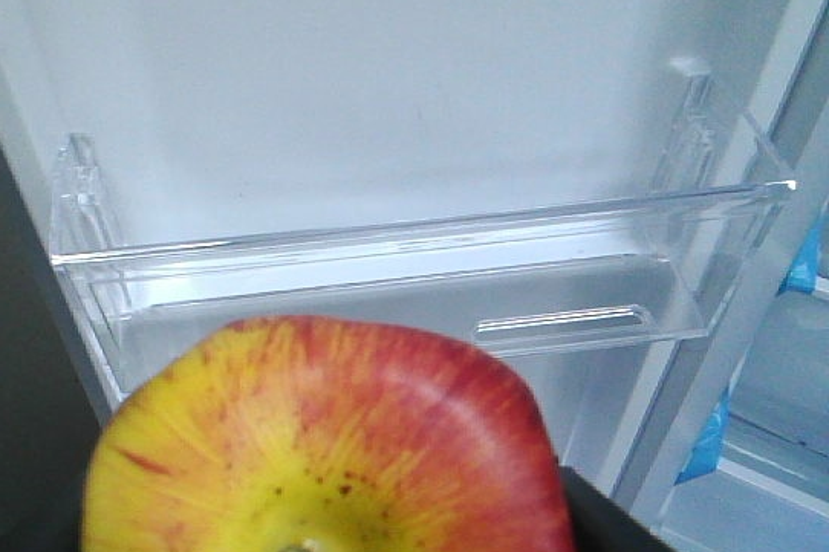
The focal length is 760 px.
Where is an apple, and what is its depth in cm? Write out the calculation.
Location: (328, 528)
Endpoints: (84, 517), (568, 517)
Size in pixels = 568 - 84 = 484 px
Physical size ~ 5.9 cm
Depth = focal length * physical size / size in pixels = 760 * 5.9 / 484 = 9.3 cm
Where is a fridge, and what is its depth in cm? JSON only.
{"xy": [569, 179], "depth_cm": 38.2}
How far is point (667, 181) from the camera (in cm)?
37.6
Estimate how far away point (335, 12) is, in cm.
30.7
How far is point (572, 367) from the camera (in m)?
0.494
